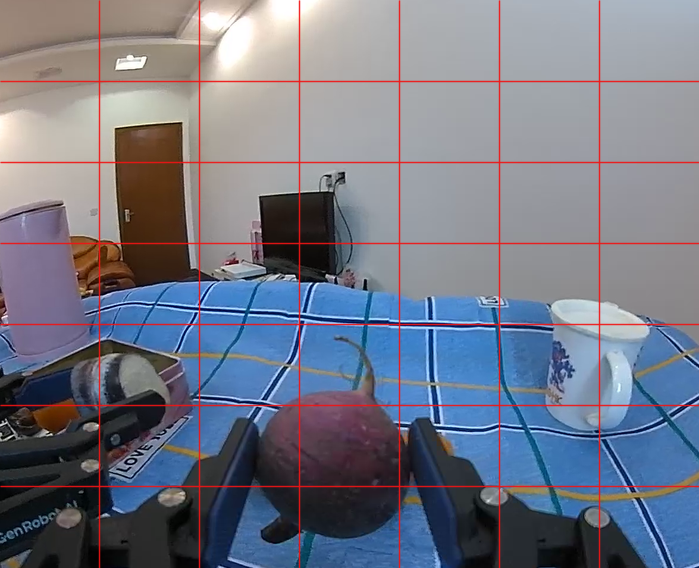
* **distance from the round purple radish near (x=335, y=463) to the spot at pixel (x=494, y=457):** 19 centimeters
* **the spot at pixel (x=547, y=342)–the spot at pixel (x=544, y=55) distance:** 122 centimeters
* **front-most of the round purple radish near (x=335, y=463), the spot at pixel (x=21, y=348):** the round purple radish near (x=335, y=463)
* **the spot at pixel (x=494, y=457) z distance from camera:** 23 centimeters
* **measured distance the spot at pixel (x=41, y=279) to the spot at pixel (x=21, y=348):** 11 centimeters
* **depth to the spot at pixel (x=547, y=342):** 36 centimeters
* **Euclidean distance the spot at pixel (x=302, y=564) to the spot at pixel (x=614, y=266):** 124 centimeters
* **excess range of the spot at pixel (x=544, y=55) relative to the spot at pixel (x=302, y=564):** 85 centimeters
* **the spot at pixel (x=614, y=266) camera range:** 97 centimeters
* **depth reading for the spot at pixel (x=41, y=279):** 38 centimeters
